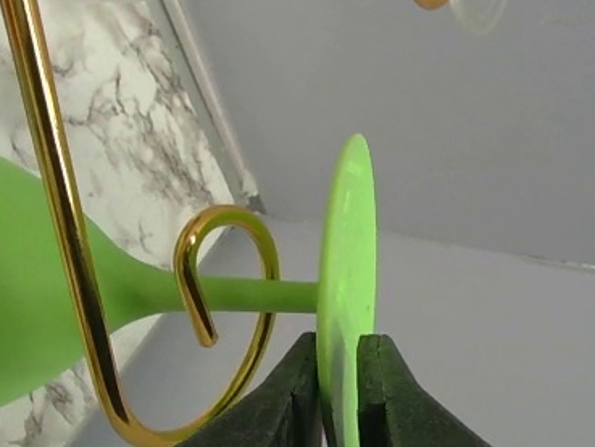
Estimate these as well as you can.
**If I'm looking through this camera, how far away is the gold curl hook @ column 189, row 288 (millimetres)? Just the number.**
140

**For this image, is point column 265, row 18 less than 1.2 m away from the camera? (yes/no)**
Yes

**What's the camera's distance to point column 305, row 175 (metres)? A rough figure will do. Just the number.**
0.62

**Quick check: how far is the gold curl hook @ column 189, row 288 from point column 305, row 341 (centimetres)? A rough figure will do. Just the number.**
3

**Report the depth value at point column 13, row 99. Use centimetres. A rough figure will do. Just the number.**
41

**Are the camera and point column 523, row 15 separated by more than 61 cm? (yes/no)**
No

